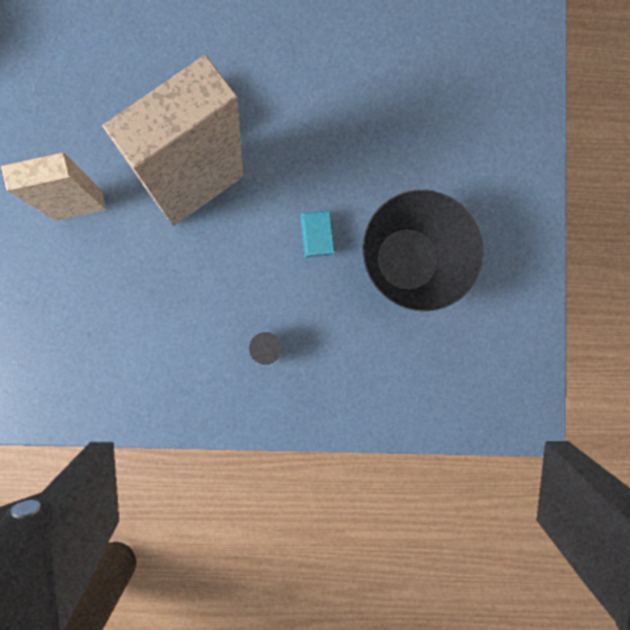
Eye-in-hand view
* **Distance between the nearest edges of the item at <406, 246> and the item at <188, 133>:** 103 mm
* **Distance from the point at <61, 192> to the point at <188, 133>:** 124 mm
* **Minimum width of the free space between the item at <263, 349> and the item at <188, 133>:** 108 mm
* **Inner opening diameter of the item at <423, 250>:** 87 mm
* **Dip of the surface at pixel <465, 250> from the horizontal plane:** 65 deg
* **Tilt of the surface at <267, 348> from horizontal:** 0 deg
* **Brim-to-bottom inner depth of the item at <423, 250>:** 42 mm
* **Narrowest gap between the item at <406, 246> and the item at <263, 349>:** 80 mm
